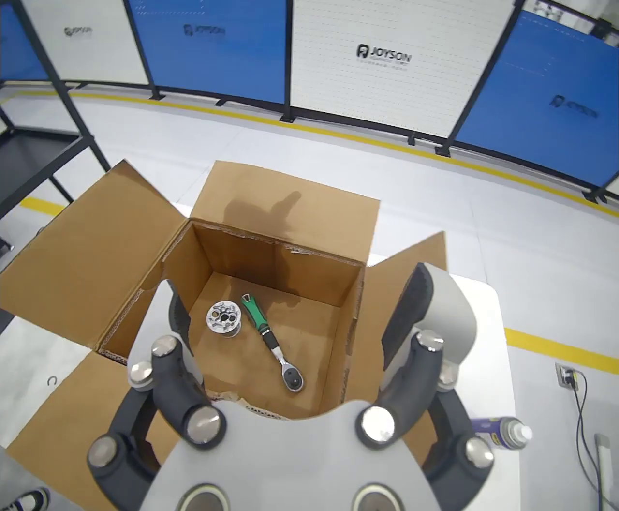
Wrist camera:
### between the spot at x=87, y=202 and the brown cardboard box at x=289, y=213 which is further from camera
The brown cardboard box at x=289, y=213

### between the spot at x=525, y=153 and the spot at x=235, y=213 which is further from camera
The spot at x=525, y=153

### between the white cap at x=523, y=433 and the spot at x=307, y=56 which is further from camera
The spot at x=307, y=56

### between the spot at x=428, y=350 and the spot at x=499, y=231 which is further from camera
The spot at x=499, y=231

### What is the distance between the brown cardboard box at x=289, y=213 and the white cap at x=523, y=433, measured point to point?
45.6 centimeters

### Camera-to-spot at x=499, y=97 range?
160.4 centimeters

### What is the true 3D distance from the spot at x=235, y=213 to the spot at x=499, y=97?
228.6 centimeters

